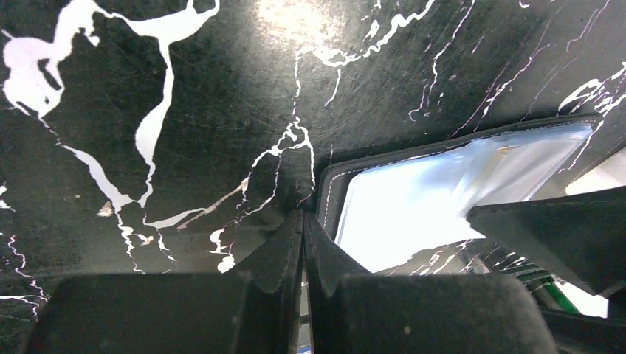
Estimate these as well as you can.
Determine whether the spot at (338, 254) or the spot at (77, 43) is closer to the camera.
spot at (77, 43)
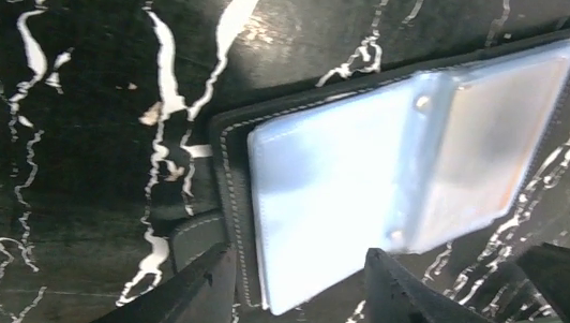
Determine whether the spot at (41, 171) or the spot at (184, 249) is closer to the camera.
spot at (41, 171)
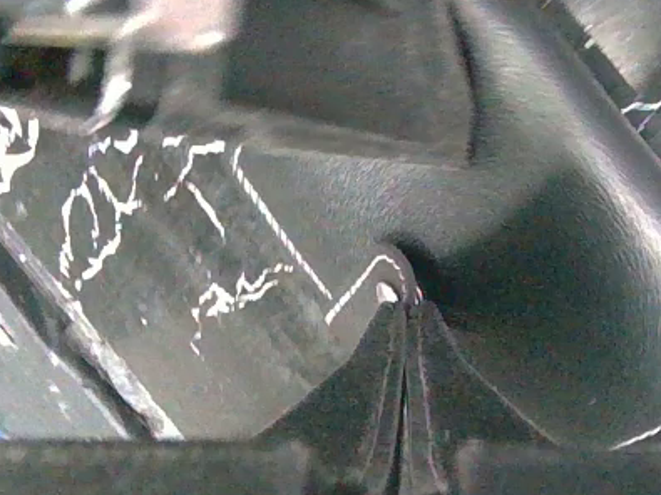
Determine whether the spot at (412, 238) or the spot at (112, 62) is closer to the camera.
spot at (112, 62)
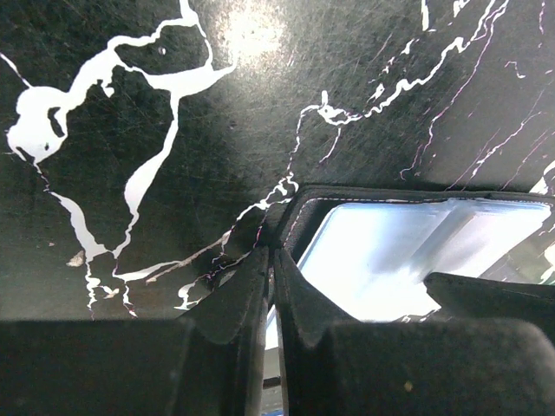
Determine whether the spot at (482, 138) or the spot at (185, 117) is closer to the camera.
spot at (185, 117)
